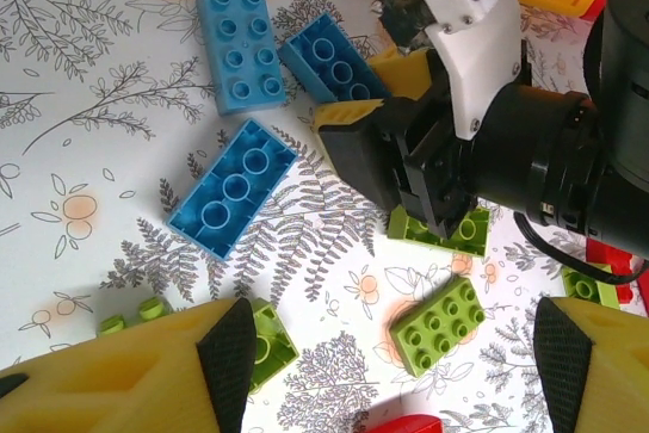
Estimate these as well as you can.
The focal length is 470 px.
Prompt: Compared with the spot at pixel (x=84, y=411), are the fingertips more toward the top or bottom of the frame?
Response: Top

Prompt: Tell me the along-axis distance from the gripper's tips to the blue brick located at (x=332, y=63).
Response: 7.6 inches

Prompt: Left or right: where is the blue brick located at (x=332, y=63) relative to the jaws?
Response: Left

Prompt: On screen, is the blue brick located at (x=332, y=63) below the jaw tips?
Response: No

